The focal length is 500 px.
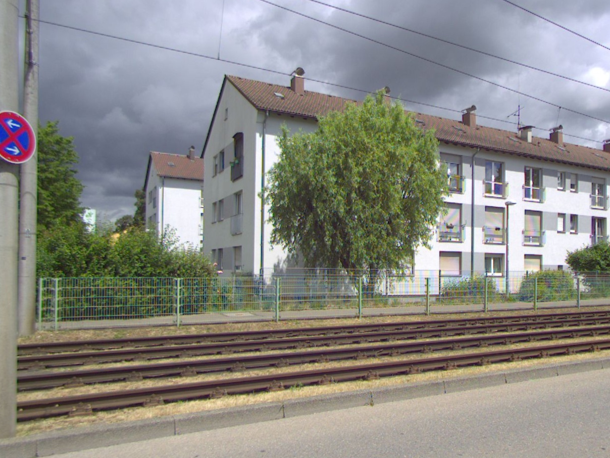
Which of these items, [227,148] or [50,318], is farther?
[227,148]

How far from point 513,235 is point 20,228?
36.1 metres

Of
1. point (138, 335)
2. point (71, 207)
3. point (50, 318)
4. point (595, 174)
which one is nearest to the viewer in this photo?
point (138, 335)

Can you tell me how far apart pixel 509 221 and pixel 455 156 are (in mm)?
5619

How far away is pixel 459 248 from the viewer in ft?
94.4

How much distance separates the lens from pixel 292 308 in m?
14.9

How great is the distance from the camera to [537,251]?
31667mm

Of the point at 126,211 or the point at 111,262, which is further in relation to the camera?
the point at 126,211

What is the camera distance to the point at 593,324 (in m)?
11.9

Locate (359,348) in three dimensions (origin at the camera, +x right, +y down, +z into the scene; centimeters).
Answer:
(99, 207, 881)

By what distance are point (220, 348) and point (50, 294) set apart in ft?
13.5

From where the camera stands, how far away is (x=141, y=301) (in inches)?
458

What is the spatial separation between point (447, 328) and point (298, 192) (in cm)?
894

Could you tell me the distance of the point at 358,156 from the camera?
18714 millimetres

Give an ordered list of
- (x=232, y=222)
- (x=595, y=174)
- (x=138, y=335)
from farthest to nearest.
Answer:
(x=595, y=174) → (x=232, y=222) → (x=138, y=335)

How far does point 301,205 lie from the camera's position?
2005cm

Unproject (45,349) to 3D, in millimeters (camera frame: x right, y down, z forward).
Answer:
(-4792, 2149, 9557)

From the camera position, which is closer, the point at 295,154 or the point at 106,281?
the point at 106,281

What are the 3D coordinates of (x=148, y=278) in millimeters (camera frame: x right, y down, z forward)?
(-4182, 1297, 13687)

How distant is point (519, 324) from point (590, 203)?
1019 inches

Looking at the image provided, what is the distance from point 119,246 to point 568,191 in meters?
30.2

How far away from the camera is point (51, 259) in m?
12.8

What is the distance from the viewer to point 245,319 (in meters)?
12.5
